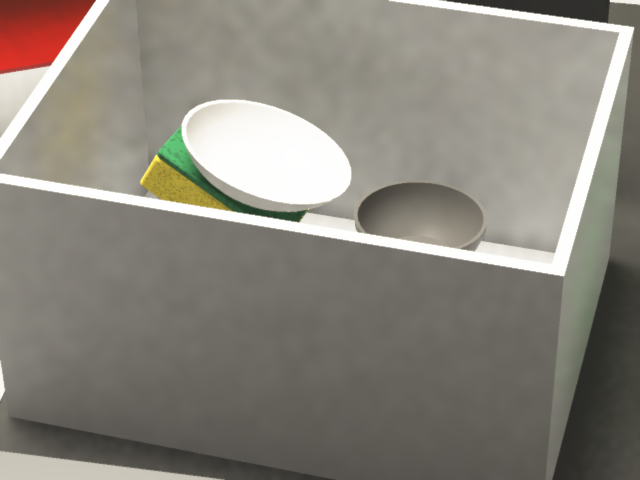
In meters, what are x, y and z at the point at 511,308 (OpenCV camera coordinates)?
(0.123, 0.044, 1.254)

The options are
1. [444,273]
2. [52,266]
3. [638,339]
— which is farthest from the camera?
[638,339]

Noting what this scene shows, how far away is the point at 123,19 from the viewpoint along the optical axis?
152.8 centimetres

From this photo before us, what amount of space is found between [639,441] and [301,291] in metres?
0.298

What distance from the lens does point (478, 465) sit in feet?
4.422

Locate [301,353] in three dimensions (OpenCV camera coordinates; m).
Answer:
(-0.013, 0.077, 1.329)

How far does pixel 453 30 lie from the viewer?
148.6 cm

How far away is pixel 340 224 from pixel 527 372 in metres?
0.372

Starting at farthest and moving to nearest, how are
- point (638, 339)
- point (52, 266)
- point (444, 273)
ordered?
point (638, 339) → point (52, 266) → point (444, 273)

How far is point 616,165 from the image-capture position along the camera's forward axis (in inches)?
59.26

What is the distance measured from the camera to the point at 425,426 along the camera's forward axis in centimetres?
133.9

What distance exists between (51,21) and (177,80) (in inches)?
38.88

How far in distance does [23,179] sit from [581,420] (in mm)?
447

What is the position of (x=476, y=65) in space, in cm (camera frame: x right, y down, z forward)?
(12.0, -13.4, 150.0)

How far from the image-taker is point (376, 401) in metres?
1.337

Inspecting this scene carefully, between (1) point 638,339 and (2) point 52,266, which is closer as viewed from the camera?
(2) point 52,266

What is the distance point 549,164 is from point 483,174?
5.6 centimetres

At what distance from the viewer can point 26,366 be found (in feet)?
4.628

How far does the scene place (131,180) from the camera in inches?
63.45

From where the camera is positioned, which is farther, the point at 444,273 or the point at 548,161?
the point at 548,161

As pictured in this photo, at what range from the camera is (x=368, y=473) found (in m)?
1.382

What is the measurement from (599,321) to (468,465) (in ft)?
0.757
